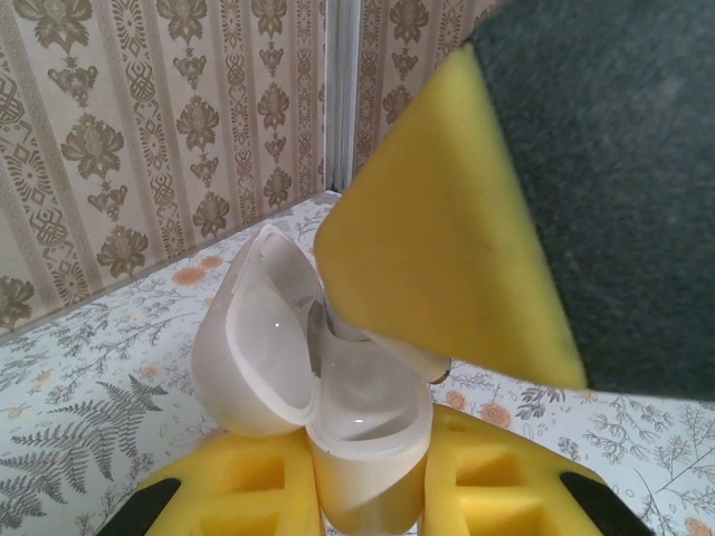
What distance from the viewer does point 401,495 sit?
6.8 cm

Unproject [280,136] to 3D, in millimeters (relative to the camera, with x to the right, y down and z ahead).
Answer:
(-133, -219, 721)

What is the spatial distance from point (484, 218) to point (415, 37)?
2.374 ft

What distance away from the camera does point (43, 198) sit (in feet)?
1.514

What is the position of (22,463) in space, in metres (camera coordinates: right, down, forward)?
(-0.264, 0.153, 0.337)

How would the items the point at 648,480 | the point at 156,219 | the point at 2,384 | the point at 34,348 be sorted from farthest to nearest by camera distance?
the point at 156,219
the point at 34,348
the point at 2,384
the point at 648,480

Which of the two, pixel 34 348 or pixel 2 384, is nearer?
pixel 2 384

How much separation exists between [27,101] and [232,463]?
1.666 feet

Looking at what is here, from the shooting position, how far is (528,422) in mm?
400

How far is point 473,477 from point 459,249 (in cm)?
4.3

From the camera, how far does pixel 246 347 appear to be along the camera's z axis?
2.44 inches

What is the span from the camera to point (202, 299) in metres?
0.522

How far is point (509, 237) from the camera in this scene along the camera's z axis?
0.041m

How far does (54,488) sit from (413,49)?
0.694 meters

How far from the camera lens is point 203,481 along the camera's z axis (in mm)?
62

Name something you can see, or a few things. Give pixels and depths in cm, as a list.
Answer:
- open case (335, 391): 7.4 cm
- white charging case (363, 419): 7.0 cm

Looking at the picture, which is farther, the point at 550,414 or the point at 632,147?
the point at 550,414

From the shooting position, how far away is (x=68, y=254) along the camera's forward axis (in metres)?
0.505
